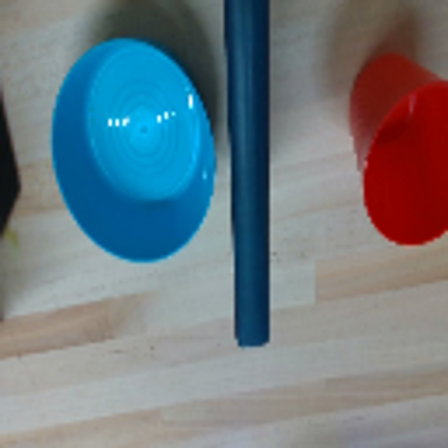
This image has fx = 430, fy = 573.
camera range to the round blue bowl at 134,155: 13.5 in
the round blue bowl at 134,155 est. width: 4.6 in
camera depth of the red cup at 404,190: 12.0 in
